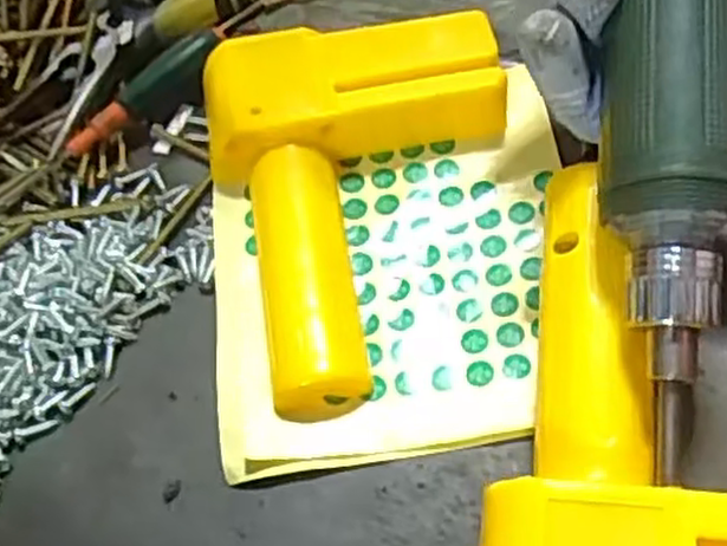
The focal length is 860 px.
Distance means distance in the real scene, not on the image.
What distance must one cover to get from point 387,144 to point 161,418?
0.129 meters

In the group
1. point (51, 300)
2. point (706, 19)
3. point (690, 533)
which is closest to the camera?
point (690, 533)

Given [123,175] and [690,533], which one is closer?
[690,533]

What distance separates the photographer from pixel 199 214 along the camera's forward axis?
330mm

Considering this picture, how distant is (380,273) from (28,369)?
0.410 ft

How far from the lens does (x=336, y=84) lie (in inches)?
12.60

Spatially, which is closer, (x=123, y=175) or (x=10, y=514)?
(x=10, y=514)

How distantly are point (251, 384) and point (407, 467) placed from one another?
6.0 cm

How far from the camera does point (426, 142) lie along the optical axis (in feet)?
1.082

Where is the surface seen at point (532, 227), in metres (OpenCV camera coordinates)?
(0.062, -0.017, 0.310)

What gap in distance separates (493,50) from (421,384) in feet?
0.437

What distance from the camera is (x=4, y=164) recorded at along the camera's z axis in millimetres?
354

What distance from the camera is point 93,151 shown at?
0.348m

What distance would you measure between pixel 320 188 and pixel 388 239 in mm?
31

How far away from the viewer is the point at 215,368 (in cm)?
30.1

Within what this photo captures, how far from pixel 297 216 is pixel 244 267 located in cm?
2.7

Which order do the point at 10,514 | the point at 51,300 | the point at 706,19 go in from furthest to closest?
the point at 51,300 → the point at 10,514 → the point at 706,19

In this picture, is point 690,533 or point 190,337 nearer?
point 690,533

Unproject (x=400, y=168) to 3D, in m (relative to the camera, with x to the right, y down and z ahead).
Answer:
(0.014, -0.040, 0.328)

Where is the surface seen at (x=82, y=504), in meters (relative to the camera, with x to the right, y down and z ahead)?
(-0.091, 0.075, 0.284)

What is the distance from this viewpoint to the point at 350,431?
0.910 feet

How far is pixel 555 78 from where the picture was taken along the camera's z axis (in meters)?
0.236

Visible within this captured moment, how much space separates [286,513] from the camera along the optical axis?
0.271 m
